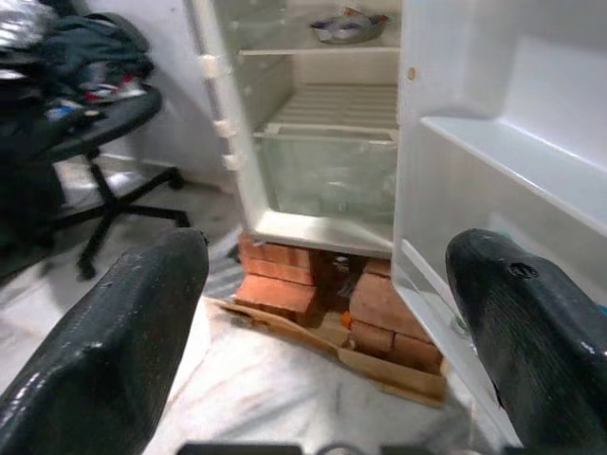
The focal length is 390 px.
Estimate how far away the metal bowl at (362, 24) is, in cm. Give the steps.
Actual span ≈ 13.7 cm
Edges: (316, 32), (388, 20)
Apparent span = sqrt((388 - 316)^2 + (32 - 20)^2) = 73 px
Distance = focal length * actual span / apparent span = 390 * 13.7 / 73 = 73.2 cm
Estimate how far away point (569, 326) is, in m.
0.061
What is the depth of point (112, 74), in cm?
111.9
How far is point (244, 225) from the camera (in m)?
0.968
